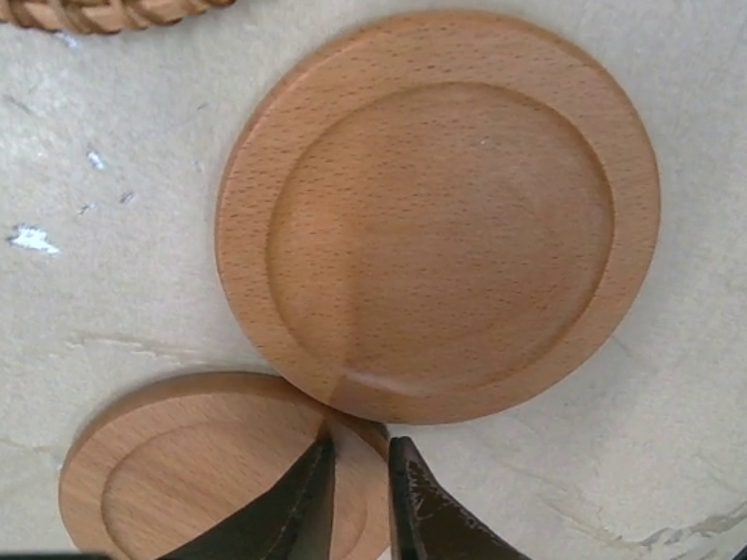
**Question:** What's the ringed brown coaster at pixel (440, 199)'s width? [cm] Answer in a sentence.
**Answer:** The breadth of the ringed brown coaster at pixel (440, 199) is about 8.6 cm.

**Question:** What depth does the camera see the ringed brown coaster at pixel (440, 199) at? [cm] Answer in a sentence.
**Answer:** From the look of it, the ringed brown coaster at pixel (440, 199) is 11.5 cm from the camera.

